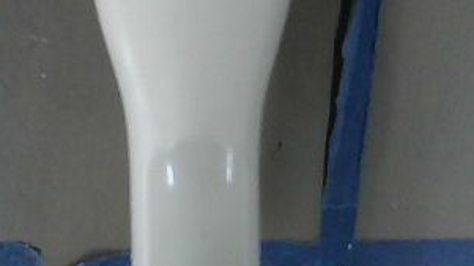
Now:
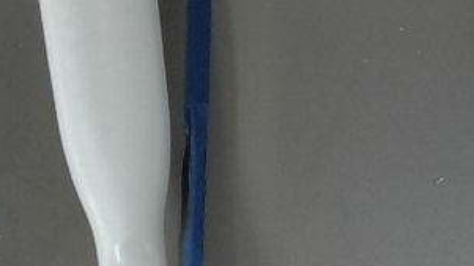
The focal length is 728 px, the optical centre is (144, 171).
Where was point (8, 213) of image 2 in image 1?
[57, 0]
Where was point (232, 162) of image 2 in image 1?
out of view
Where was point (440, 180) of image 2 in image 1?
out of view
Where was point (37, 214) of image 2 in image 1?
hidden
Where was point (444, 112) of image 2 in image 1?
out of view
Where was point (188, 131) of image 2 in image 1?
out of view
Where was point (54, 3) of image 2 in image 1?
out of view
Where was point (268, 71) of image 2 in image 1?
out of view
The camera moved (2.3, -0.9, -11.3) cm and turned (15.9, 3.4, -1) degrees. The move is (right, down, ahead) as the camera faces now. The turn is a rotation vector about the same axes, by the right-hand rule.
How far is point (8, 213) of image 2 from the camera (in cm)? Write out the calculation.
Same point in image 1: (57, 0)
Lens distortion: small
With the camera's turn undone = (57, 0) rotated by (-15.9, -3.4, 1) degrees = (17, 203)
Disparity in y = 203 − 213 = -10 px
Pixels from centre = 203 − 171 = 32 px
Depth = (focal length × move down − pixels from centre × move ahead) / disparity = (728 × (-0.9) − 32 × (-11.3)) / (-10) = (-655.2 − (-361.6)) / (-10) = -293.6 / (-10) = 29.4 cm
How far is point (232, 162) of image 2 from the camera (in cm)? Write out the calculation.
Same point in image 1: out of view, so can't triangulate
Estimated depth ≈ 30.2 cm
